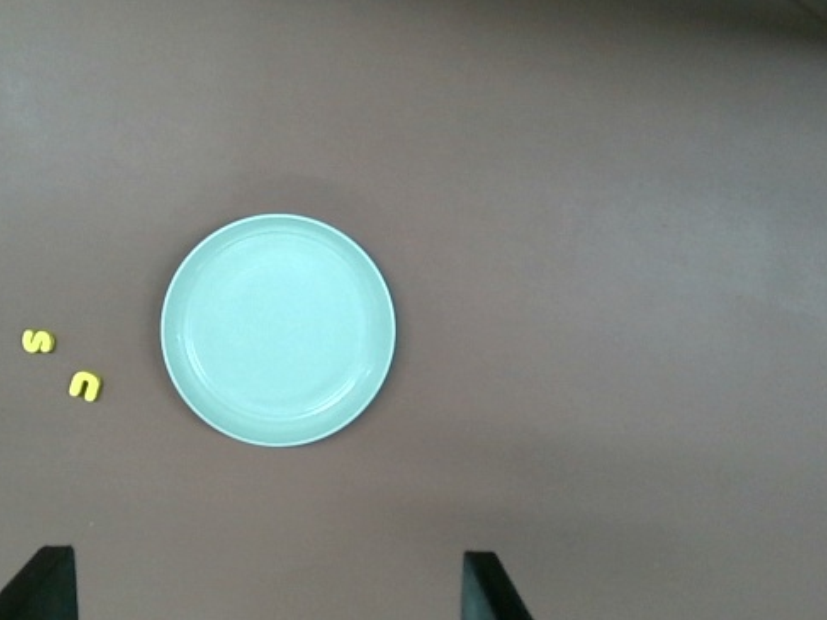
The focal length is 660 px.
> How far is the green plate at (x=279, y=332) from the end effector fingertips in m?
0.418 metres.
